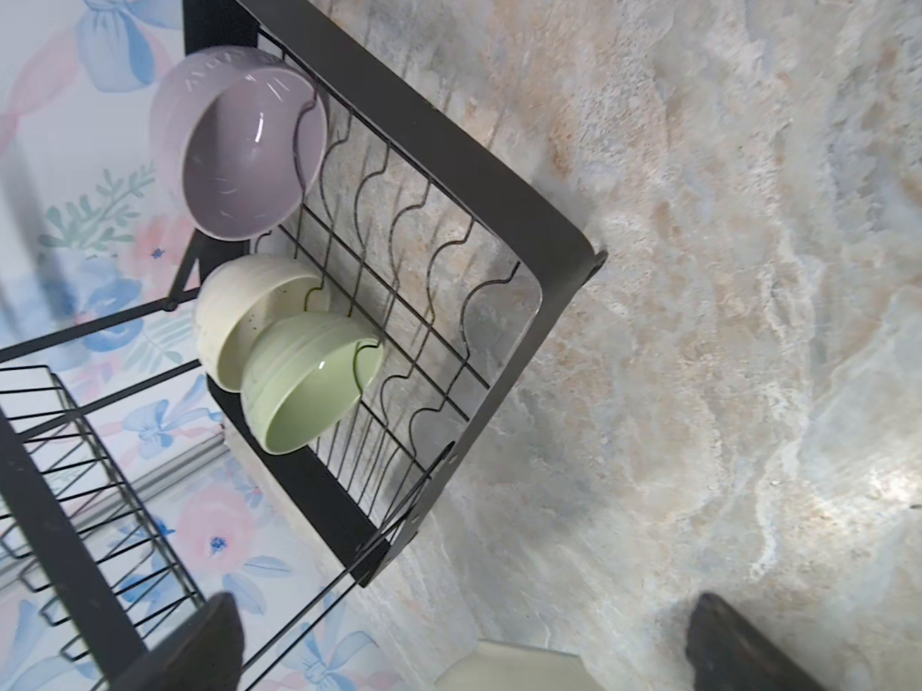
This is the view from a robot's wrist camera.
Operator: To bring the bowl @ <314, 360> over to the dish rack @ <441, 251>, does the robot need to move it down or up in the image?
Robot: Up.
Operator: Gripper stays still; the bowl @ <314, 360> moves. Left or right in the image to align?
Robot: Right.
Operator: To close up the space between the gripper and the dish rack @ <441, 251>, which way should the gripper move sideways?
Robot: Left.
